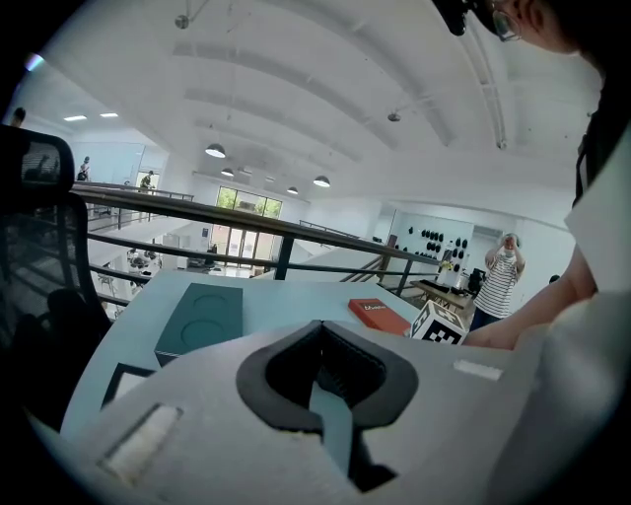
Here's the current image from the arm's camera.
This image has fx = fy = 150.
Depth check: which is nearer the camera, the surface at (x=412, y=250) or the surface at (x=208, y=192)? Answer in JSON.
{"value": "surface at (x=412, y=250)"}
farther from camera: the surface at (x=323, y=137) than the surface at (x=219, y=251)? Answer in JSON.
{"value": false}
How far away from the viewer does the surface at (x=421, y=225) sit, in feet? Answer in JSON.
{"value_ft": 14.6}
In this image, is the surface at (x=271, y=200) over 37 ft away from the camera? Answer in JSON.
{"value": false}
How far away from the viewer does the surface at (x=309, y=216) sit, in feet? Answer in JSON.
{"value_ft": 23.2}
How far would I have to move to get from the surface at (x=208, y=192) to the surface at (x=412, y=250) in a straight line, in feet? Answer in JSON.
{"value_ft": 28.0}
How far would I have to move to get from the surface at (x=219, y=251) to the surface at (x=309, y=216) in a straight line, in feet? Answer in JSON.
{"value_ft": 15.5}
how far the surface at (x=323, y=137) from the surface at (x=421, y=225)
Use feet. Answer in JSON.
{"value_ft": 14.0}
